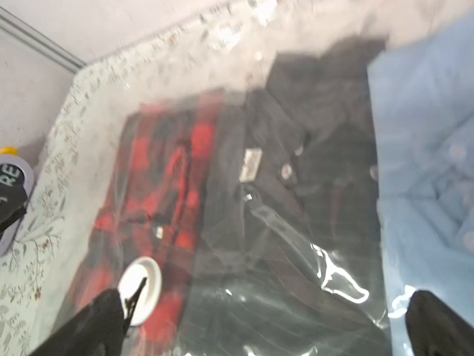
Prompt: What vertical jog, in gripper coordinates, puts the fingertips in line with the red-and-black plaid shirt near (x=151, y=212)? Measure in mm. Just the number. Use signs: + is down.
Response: +170

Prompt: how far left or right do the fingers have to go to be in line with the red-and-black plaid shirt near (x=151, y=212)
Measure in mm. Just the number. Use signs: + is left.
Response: +157

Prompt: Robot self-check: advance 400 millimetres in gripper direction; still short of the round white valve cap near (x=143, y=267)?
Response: No.

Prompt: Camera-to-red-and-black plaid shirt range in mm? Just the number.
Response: 398

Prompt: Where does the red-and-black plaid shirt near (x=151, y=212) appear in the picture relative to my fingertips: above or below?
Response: Above.

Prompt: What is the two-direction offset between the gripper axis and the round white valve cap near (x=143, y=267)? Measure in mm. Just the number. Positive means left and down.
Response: +152, +200

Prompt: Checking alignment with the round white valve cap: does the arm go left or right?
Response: left

